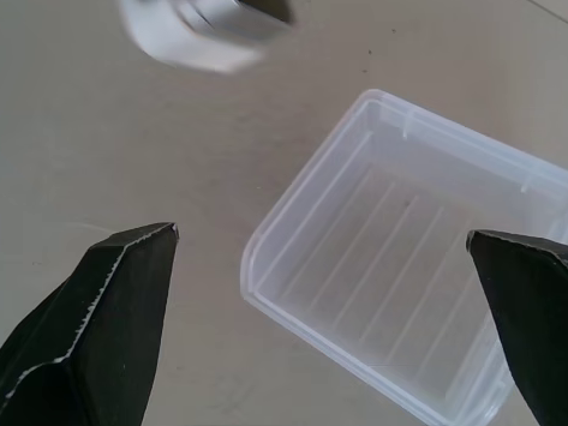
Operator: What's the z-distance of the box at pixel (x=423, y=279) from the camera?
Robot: It's about 23.9 centimeters away.
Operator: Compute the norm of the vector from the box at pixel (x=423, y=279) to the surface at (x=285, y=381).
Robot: Best guess: 8.4 centimeters.
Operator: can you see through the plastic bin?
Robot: yes, it's see-through
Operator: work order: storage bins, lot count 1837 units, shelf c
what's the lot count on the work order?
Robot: the lot count is 1837 units.
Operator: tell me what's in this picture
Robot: two dark gripper fingers are over a plain greyish-beige surface with a clear plastic container on it and a blurry white and silver object near the top.
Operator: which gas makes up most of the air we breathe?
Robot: nitrogen
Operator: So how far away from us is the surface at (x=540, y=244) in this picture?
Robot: I'd estimate 8.5 centimeters.
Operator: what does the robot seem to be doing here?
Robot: it seems to be moving its open gripper around over a clear plastic container, maybe to pick something up or put it in.
